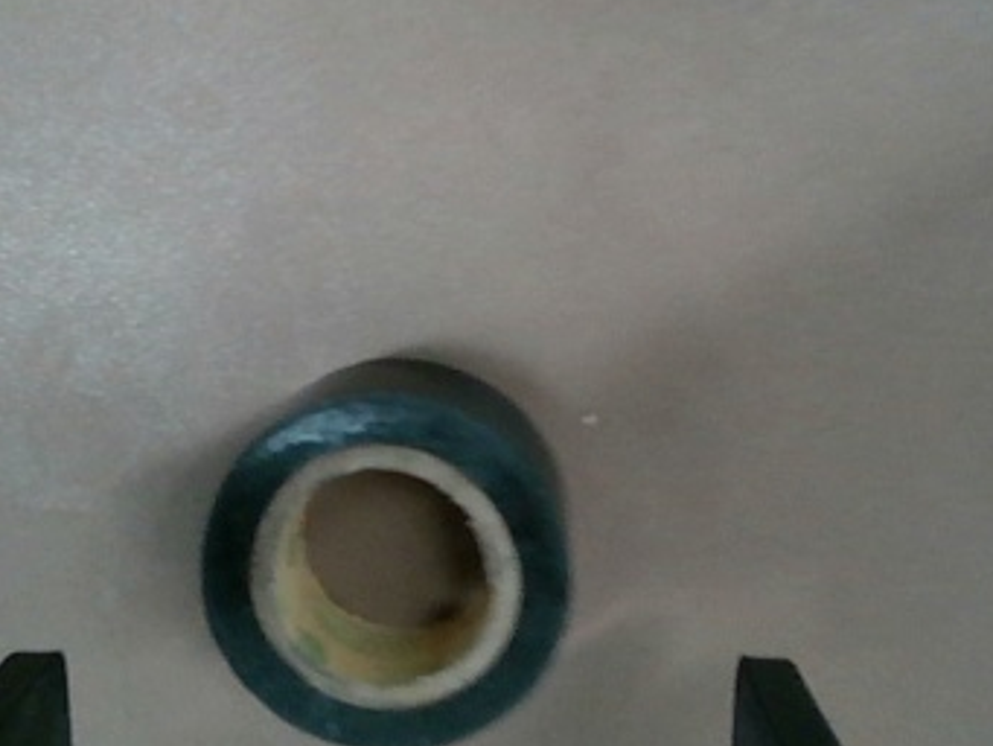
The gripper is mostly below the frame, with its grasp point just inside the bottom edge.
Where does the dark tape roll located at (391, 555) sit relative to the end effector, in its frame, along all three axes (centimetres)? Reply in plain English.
Approximately 0.2 cm to the left, 2.4 cm up and 0.6 cm forward.

